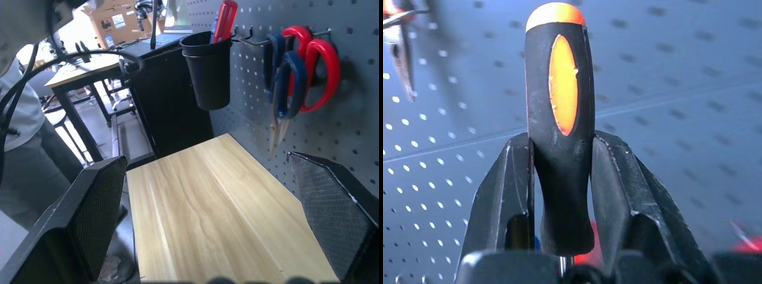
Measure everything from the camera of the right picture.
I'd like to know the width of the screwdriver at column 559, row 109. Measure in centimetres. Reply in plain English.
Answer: Measured across, the screwdriver at column 559, row 109 comes to 2.2cm.
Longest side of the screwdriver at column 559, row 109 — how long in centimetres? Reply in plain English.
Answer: From one end to the other, the screwdriver at column 559, row 109 is roughly 8.9cm.
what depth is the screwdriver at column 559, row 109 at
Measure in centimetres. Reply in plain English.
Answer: The screwdriver at column 559, row 109 has a depth from the camera of 8.9cm.
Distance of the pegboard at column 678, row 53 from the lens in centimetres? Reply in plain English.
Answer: The camera is separated from the pegboard at column 678, row 53 by 19.5cm.
